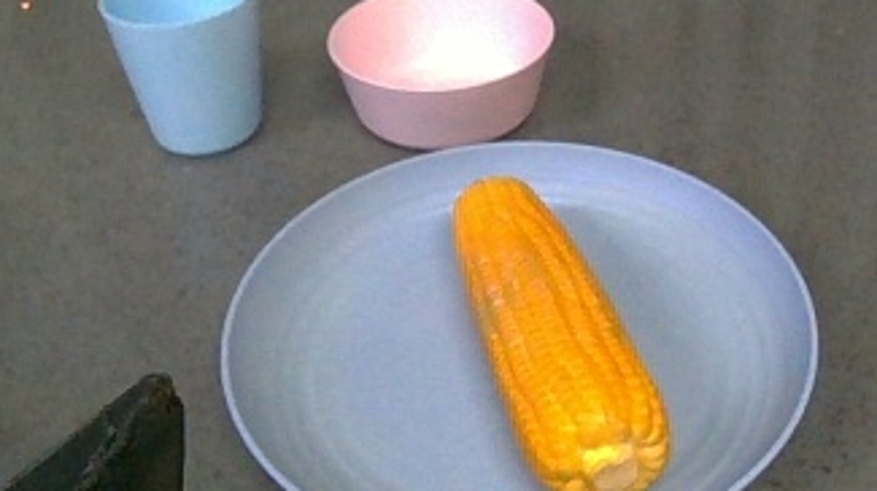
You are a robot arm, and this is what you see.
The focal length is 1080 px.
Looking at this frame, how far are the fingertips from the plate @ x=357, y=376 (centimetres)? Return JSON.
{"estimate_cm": 32.9}
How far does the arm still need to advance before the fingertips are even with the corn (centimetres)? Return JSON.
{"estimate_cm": 19.1}
